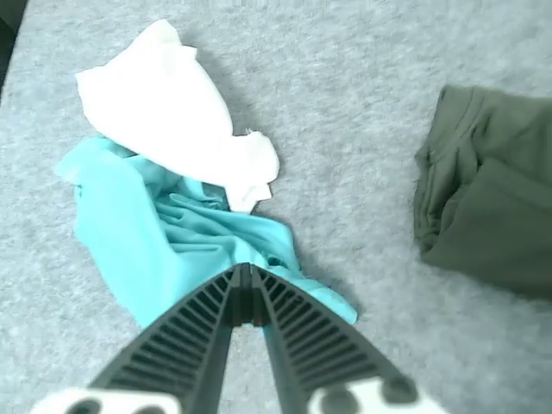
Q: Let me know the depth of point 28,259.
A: I'd estimate 36.7 cm.
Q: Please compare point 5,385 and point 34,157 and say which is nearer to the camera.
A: The closer one is point 5,385.
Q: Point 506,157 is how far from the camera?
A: About 25.8 cm.
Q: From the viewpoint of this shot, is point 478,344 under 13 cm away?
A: No.
